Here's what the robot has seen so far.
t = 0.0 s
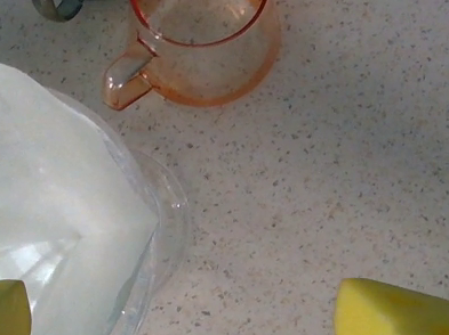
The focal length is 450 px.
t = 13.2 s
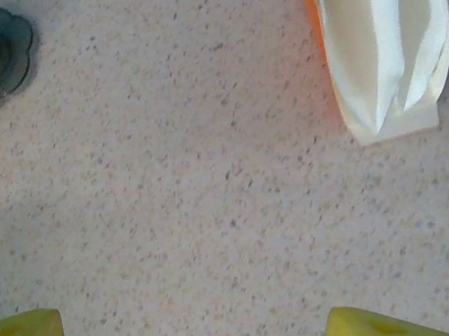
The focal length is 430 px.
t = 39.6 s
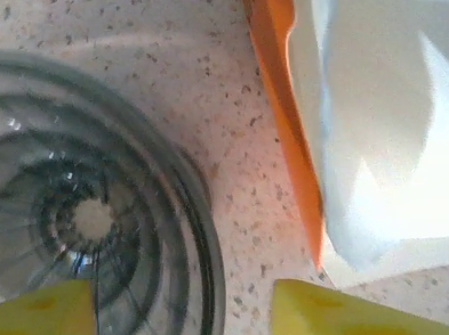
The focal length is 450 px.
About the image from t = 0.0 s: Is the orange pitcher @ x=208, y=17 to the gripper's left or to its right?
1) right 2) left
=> 1
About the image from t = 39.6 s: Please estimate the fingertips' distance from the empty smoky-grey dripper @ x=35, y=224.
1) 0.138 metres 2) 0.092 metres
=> 2
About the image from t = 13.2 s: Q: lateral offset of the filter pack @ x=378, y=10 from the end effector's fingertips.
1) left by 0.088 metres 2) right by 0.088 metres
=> 2
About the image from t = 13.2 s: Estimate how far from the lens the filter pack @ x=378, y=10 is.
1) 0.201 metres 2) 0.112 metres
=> 1
